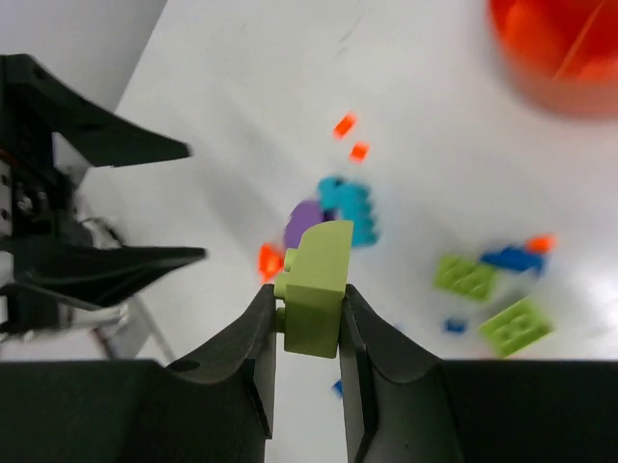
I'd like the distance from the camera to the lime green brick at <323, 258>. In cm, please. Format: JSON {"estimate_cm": 13.6}
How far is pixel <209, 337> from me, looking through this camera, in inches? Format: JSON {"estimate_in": 20.0}
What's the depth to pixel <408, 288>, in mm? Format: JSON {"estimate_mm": 367}
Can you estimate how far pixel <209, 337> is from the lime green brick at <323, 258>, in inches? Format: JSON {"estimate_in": 16.6}
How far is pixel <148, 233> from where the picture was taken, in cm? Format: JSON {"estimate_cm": 59.4}
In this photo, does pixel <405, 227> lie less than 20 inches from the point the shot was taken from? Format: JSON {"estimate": true}
